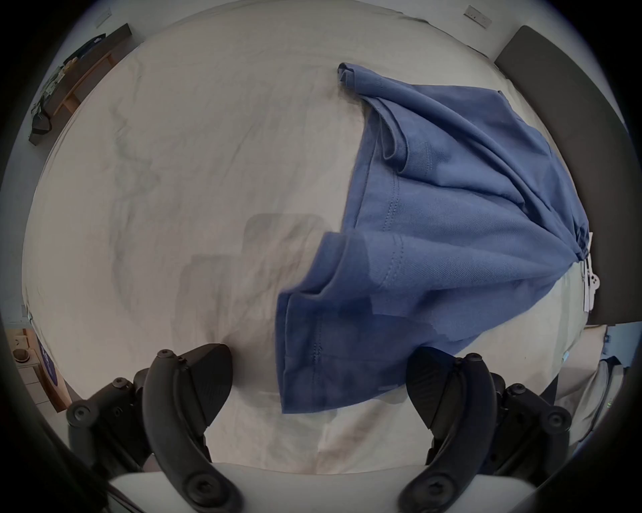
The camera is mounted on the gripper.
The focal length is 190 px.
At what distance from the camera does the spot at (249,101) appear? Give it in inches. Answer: 4.0
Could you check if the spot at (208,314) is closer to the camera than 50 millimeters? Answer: No
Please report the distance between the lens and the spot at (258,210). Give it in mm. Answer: 97
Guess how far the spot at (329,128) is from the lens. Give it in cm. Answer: 10.4
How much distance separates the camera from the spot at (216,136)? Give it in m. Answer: 0.097
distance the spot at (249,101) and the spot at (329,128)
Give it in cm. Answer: 6.5
